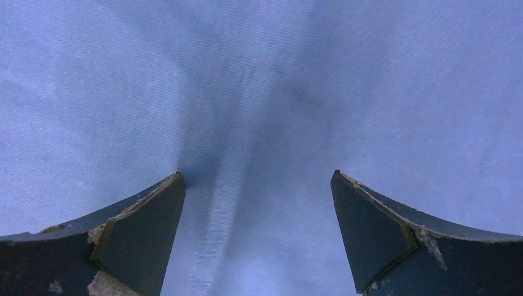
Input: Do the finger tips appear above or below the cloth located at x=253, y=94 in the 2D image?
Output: The finger tips appear below the cloth located at x=253, y=94 in the 2D image.
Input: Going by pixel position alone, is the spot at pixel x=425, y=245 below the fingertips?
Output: Yes.
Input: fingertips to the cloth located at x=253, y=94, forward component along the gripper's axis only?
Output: I'd say 4.1 centimeters.
